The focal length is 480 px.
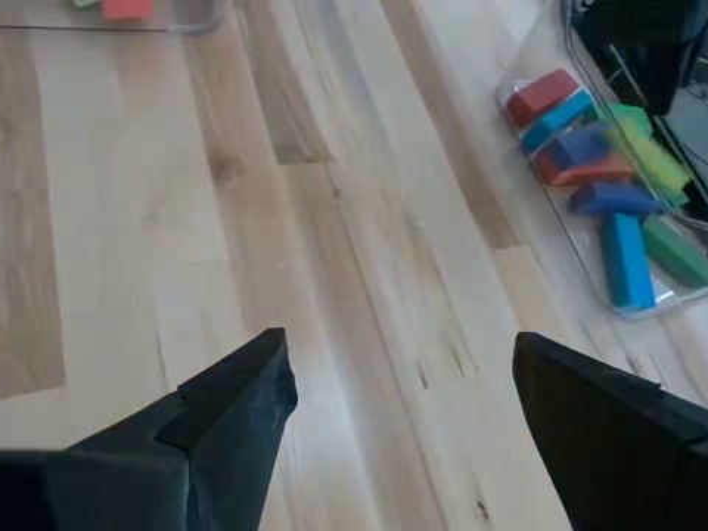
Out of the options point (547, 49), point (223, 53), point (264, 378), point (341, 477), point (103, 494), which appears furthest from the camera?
point (547, 49)

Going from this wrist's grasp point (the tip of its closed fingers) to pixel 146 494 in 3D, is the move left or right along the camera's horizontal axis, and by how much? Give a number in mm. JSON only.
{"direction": "left", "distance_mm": 34}

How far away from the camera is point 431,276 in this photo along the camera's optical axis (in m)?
0.315

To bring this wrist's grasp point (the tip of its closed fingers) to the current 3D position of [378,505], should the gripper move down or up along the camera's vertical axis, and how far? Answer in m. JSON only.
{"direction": "down", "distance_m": 0.104}

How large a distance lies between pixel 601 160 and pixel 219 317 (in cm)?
31.7

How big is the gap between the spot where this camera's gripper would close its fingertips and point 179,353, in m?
0.175

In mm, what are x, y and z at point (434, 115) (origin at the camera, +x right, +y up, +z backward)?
(65, 120, -383)

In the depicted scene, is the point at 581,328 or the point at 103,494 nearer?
the point at 103,494

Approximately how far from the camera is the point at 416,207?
0.337m

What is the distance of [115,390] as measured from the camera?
23.2 centimetres

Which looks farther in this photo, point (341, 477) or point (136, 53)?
point (136, 53)

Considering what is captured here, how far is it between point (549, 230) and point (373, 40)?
0.700 ft

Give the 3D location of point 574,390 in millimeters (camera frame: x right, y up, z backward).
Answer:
(38, -21, -81)

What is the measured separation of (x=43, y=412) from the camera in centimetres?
21.9

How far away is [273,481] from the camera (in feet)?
0.770

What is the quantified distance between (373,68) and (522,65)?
15.8cm

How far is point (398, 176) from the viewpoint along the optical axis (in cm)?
34.4

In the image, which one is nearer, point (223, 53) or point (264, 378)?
point (264, 378)

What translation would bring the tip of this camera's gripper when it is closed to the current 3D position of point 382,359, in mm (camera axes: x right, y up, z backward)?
(4, -36, -171)

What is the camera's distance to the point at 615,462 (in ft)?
0.231

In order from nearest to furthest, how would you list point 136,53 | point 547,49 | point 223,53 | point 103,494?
point 103,494
point 136,53
point 223,53
point 547,49

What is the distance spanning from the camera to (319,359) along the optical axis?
0.269 metres

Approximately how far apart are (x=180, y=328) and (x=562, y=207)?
11.73 inches

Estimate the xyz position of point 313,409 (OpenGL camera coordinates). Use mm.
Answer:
(-21, -77, -256)

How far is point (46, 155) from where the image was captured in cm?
27.2

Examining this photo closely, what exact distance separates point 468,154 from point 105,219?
260 mm

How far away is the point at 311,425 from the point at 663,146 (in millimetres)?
405
